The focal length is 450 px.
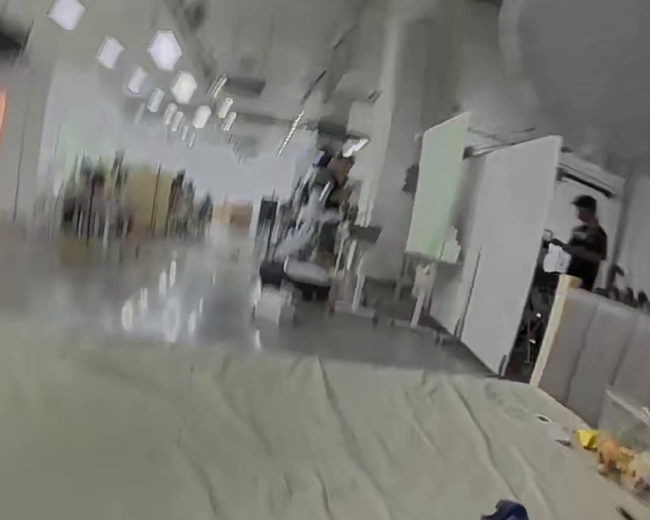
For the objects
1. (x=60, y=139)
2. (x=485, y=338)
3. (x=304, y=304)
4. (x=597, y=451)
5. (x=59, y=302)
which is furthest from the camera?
(x=60, y=139)

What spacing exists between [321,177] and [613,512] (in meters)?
3.95

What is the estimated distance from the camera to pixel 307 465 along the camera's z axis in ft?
2.10

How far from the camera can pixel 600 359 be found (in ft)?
3.65

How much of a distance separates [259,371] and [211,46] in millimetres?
7873

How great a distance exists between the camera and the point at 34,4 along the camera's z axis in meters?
6.06

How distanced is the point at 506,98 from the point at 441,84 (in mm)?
1256

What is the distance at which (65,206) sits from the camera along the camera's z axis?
244.37 inches

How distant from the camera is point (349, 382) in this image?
1057 mm

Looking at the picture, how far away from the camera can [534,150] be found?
10.210ft

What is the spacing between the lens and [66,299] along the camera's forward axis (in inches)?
117.20

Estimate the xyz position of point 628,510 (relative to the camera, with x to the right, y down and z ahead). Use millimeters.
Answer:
(623, 449, 661)

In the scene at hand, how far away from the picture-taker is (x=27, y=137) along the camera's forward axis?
5973 mm

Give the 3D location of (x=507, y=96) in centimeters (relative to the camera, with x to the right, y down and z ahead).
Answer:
(293.3, -271.4, 668.4)

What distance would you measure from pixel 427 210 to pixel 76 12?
670.7cm

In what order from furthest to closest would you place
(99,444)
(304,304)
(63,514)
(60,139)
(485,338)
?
(60,139) > (304,304) > (485,338) > (99,444) > (63,514)

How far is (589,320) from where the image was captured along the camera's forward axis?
47.17 inches

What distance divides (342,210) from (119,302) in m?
2.29

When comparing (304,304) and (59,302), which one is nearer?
(59,302)

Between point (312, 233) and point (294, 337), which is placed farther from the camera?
point (312, 233)

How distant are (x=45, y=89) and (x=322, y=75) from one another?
15.375ft

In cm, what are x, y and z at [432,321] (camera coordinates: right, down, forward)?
(111.6, 60.9, 454.2)
